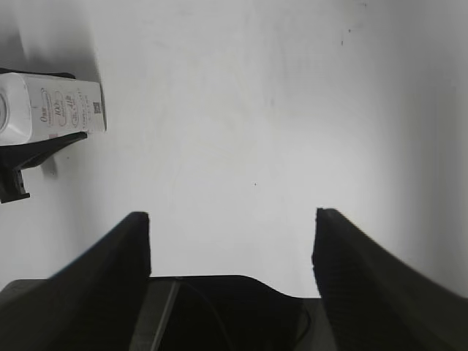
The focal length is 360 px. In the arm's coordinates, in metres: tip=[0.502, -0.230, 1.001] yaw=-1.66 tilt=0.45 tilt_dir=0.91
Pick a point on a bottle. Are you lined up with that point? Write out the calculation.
Bottle: pixel (42, 107)
Where the gripper would land: (317, 148)
Error right in the picture ~ -0.214 m
Error up in the picture ~ 0.036 m
Picture right, in the arm's axes = (cos(yaw), sin(yaw)) = (cos(-1.66), sin(-1.66)) = (-0.089, -0.996)
Picture up, in the arm's axes = (-sin(yaw), cos(yaw)) = (0.996, -0.089)
Move = error right * picture right + error up * picture up = -0.214 * (-0.089, -0.996) + 0.036 * (0.996, -0.089) = (0.055, 0.210) m
Target = tip + move = (0.502, -0.230) + (0.055, 0.210) = (0.557, -0.020) m
Distance to move = sqrt(0.055**2 + 0.210**2) = 0.217 m
Lined up (within 0.02 m)? 0.217 >= 0.02, so no
